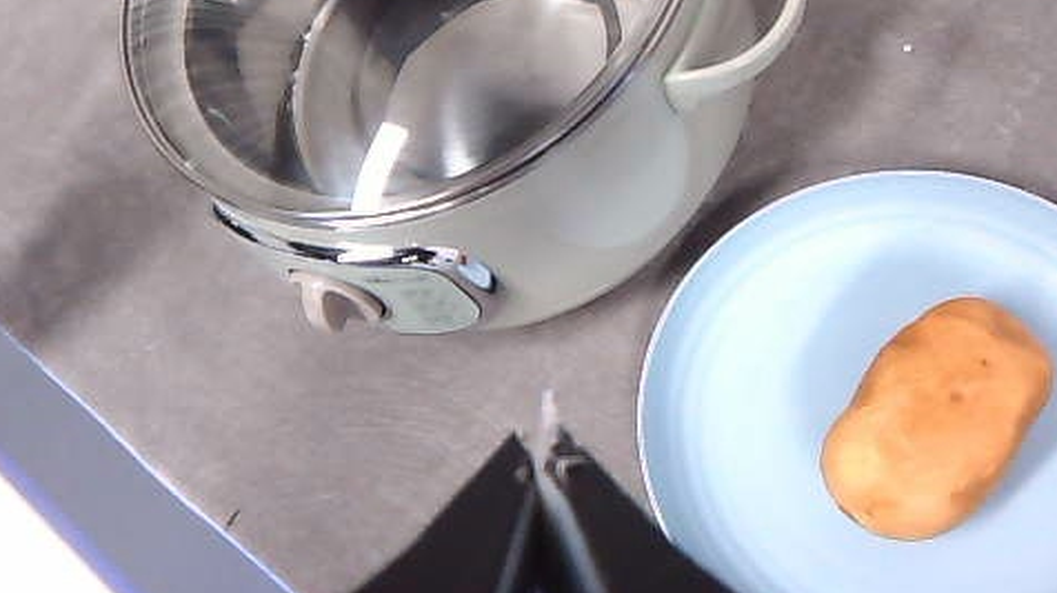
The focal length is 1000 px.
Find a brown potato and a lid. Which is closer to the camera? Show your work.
Brown potato: at (955, 387), depth ≈ 34.1 cm
Lid: at (458, 36), depth ≈ 51.0 cm
Comparison: 34.1 < 51.0
Answer: brown potato
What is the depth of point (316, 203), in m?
0.36
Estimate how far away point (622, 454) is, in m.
0.43
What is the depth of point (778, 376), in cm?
41.3
